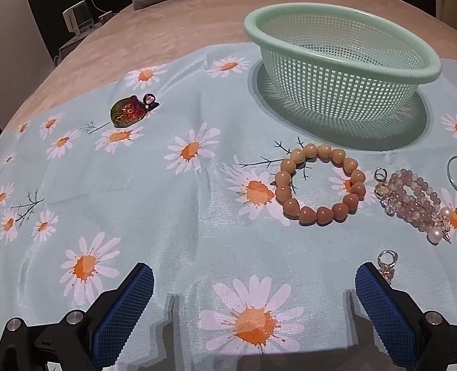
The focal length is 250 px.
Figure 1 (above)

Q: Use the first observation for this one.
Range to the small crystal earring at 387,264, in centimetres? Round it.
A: Approximately 13 centimetres.
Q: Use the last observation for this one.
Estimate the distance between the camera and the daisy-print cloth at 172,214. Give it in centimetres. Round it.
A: Approximately 18 centimetres.
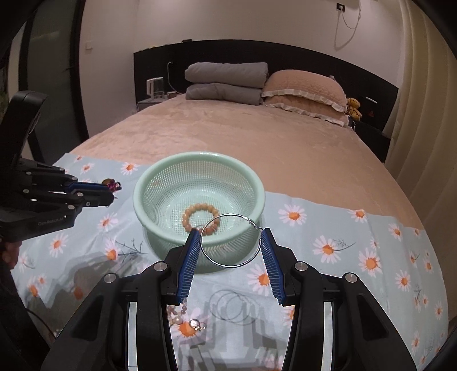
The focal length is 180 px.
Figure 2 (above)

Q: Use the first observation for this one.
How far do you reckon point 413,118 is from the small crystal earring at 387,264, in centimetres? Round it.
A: Approximately 18 centimetres.
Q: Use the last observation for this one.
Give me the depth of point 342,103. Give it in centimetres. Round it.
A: Approximately 95 centimetres.
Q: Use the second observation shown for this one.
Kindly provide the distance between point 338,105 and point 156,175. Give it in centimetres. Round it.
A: Approximately 126 centimetres.
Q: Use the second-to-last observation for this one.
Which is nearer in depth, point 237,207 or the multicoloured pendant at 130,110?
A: Point 237,207.
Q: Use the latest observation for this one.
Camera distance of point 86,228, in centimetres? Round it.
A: Approximately 26 centimetres.
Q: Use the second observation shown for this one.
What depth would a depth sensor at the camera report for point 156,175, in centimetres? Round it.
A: Approximately 30 centimetres.
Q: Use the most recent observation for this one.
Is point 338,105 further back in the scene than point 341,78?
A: No.
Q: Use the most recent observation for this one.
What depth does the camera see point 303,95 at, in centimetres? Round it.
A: Approximately 104 centimetres.
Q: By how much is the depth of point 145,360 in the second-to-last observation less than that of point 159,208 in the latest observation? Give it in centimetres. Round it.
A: 20 centimetres.
